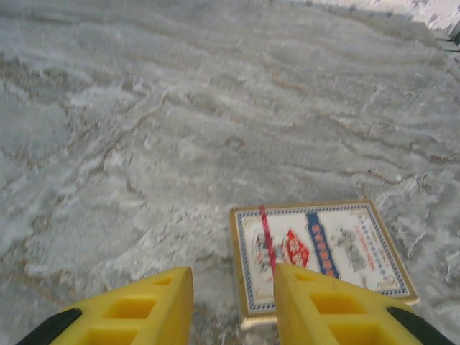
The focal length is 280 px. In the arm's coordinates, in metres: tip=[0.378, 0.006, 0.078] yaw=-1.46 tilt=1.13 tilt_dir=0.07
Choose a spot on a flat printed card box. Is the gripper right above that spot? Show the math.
Flat printed card box: at (316, 248)
Going straight down, the gripper lands at: (224, 320)
Offset right in the image ≈ 0.048 m
Offset up in the image ≈ 0.031 m
Image right, in the arm's axes = (cos(yaw), sin(yaw)) = (cos(-1.46), sin(-1.46)) = (0.111, -0.994)
Image up, in the arm's axes = (-sin(yaw), cos(yaw)) = (0.994, 0.111)
Move = offset right · image right + offset up · image up = 0.048 · (0.111, -0.994) + 0.031 · (0.994, 0.111) = (0.036, -0.044) m
Target = tip + move = (0.378, 0.006) + (0.036, -0.044) = (0.414, -0.038) m
Length of the move = √(0.036² + (-0.044)²) = 0.057 m
Lined up (within 0.02 m)? 0.057 ≥ 0.02, so no
